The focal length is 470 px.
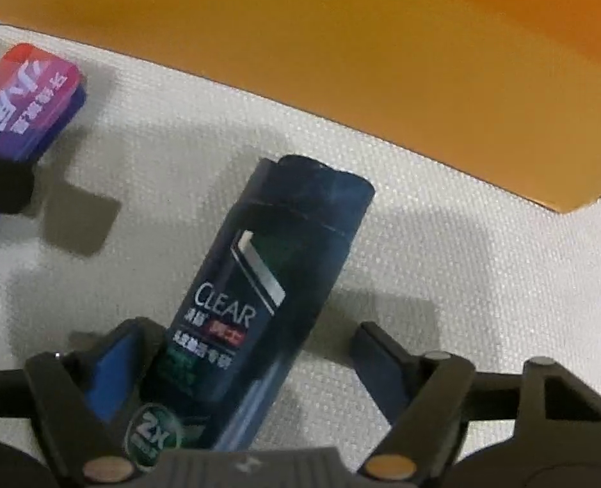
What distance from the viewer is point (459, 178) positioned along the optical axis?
0.190 m

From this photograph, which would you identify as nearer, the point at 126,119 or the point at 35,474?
the point at 35,474

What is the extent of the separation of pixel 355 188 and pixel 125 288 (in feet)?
0.273

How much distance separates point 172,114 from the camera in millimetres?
180

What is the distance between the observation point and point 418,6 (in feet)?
0.365

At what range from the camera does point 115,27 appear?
16.3 centimetres

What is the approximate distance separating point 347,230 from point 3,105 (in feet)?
0.445

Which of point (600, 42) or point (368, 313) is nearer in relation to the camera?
point (600, 42)

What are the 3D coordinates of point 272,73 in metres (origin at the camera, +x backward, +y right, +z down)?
(-0.166, -0.009, -0.061)

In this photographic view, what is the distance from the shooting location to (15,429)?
0.129 metres

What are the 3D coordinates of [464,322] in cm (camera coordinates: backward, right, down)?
(-17.3, 6.1, 3.0)

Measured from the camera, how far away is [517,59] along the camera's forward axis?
0.377ft

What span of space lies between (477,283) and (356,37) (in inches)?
3.99

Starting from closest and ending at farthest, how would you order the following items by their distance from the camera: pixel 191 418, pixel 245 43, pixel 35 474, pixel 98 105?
pixel 35 474, pixel 191 418, pixel 245 43, pixel 98 105

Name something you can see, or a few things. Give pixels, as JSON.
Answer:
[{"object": "dark CLEAR shampoo bottle", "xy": [251, 304]}]

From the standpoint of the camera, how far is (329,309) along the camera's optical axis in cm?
16.8

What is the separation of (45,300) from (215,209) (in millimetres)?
69

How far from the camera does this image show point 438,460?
6.5cm
